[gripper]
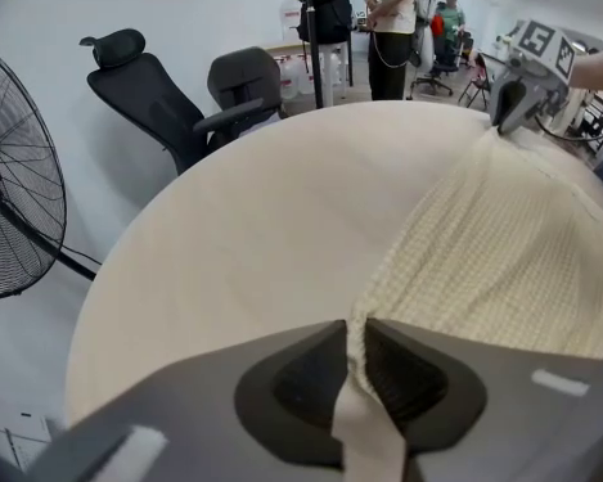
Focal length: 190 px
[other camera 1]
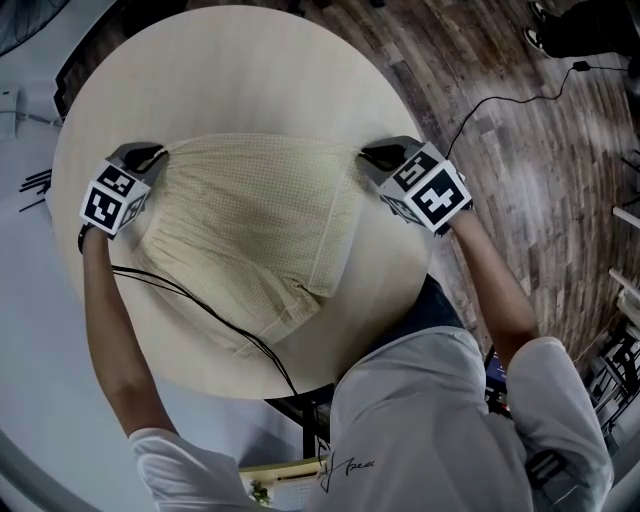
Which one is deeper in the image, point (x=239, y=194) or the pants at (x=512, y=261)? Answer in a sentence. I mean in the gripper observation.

Point (x=239, y=194) is more distant.

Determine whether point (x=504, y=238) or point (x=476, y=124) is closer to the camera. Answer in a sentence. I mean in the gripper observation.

Point (x=504, y=238) is closer.

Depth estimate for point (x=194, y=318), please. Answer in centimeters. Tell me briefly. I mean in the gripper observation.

13.5 cm from the camera.

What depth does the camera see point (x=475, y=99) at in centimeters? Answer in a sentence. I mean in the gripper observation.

The depth is 157.0 cm.

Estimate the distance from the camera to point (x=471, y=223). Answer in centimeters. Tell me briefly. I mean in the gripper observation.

12.1 cm or so.

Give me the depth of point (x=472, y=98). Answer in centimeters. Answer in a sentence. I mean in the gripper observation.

The camera is 146.3 cm from point (x=472, y=98).

